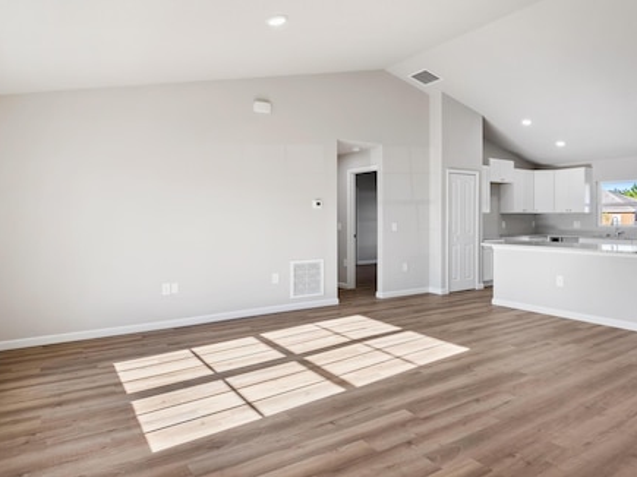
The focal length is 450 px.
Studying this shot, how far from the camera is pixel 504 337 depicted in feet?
15.2

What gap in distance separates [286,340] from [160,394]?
5.11ft

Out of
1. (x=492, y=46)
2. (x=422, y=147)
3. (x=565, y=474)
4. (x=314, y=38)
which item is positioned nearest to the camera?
(x=565, y=474)

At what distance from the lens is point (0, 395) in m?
3.34

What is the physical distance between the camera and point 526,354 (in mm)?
4060

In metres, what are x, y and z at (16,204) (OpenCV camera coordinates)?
(-2.87, -0.33, 4.43)

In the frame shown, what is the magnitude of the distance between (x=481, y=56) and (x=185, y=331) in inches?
199

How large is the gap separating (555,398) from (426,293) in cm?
416

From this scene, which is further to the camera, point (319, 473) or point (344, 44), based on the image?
point (344, 44)

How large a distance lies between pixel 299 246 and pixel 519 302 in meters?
3.05

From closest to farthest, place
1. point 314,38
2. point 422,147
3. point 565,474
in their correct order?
1. point 565,474
2. point 314,38
3. point 422,147

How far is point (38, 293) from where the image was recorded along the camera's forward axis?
4.55 meters

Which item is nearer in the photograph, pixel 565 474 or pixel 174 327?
pixel 565 474

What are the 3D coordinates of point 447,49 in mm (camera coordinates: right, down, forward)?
(1715, -2522, 5897)

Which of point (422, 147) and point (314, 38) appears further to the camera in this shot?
point (422, 147)

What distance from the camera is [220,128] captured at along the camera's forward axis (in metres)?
5.39

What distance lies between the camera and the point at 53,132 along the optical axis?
14.9 feet

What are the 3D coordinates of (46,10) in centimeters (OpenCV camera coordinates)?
(-166, -139, 279)

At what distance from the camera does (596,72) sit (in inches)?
218

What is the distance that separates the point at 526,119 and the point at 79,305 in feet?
22.9

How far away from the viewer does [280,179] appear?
5.84 meters

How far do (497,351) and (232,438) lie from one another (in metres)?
2.62

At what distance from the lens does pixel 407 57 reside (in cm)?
611
